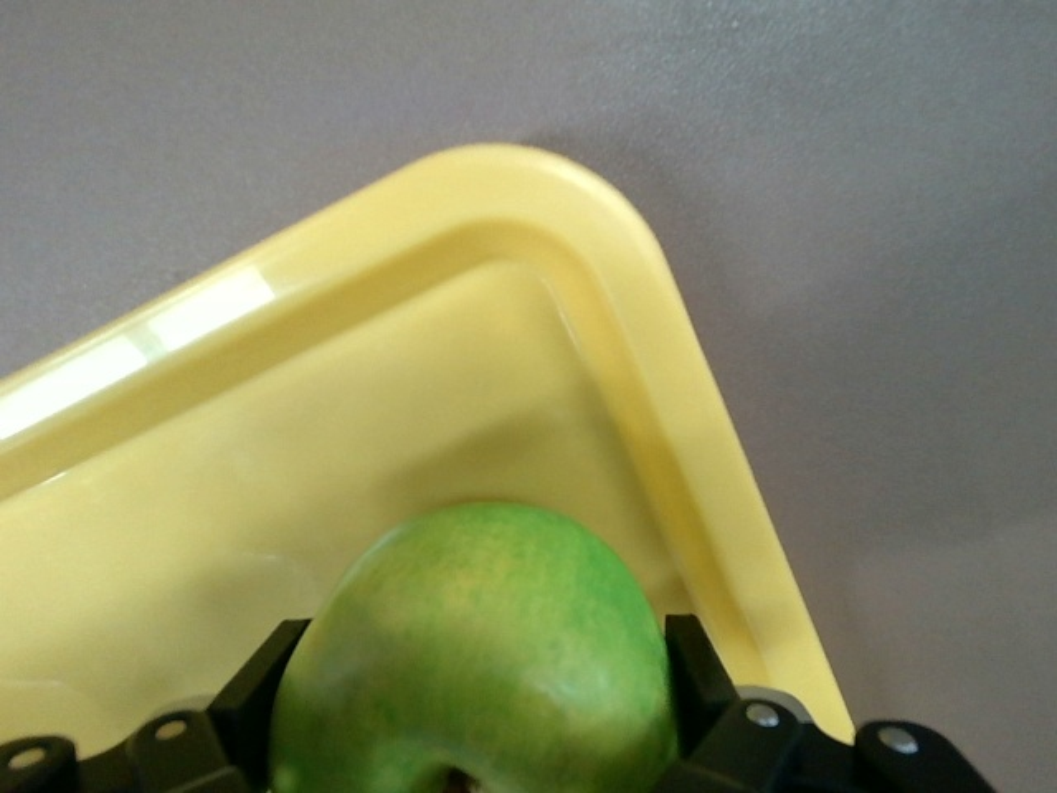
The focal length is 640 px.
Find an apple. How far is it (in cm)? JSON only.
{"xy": [486, 656], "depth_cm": 10.8}
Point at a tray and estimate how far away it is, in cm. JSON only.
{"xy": [471, 331], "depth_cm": 15.4}
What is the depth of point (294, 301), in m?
0.130
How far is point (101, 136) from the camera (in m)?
0.150
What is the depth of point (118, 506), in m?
0.171
